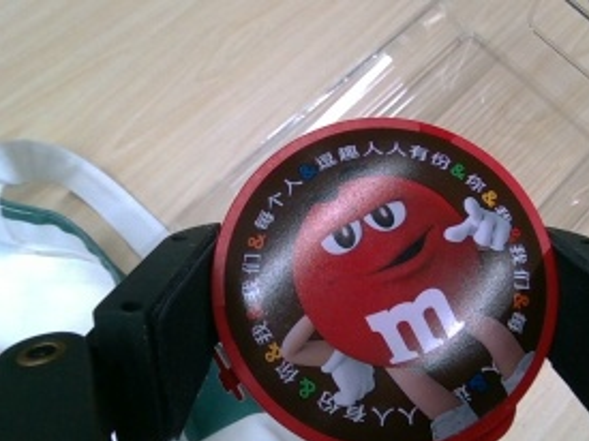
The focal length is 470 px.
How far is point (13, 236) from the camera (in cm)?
22.8
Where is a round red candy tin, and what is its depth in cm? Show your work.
Pixel: (386, 290)
Endpoints: (213, 289), (555, 289)
Size in the image = 555 − 213 = 342 px
Real size ≈ 6.6 cm
Depth = focal length × real size ÷ size in the image = 470 × 6.6 ÷ 342 = 9.1 cm
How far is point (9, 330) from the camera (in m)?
0.234
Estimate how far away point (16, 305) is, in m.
0.234
